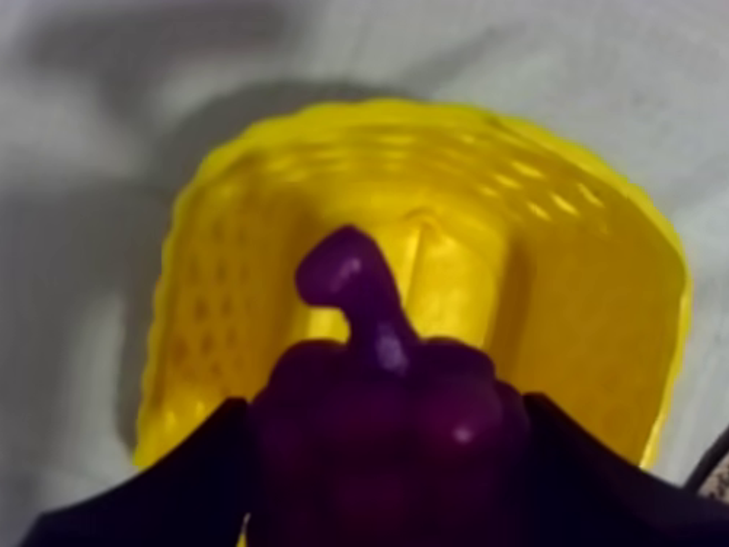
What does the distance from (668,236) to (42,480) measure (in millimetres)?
356

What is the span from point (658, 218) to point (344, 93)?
0.175 m

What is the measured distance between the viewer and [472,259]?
288mm

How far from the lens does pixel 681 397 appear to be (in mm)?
299

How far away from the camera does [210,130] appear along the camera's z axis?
282 millimetres

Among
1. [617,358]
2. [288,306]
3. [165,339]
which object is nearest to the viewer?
[165,339]

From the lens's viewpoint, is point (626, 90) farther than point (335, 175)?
Yes

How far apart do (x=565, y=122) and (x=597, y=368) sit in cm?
13.9

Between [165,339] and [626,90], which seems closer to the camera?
[165,339]

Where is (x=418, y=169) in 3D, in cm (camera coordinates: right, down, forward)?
(2.4, -4.6, 24.7)

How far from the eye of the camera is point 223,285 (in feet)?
0.683

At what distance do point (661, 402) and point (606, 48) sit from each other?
0.209m

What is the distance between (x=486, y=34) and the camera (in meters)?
0.290

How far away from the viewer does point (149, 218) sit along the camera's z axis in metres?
0.284

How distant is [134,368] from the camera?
0.288 metres

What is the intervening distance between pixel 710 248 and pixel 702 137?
0.068 meters

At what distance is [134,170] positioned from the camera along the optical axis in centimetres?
28.2

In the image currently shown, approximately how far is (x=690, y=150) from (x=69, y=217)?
36.2cm

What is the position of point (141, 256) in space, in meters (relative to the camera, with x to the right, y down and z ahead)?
(-0.119, -0.009, 0.284)

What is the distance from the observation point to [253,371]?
249 millimetres

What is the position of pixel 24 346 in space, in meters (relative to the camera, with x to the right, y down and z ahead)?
(-0.200, 0.043, 0.285)

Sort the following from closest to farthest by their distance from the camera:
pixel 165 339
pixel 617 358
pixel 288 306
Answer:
pixel 165 339, pixel 617 358, pixel 288 306

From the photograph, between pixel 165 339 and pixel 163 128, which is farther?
pixel 163 128
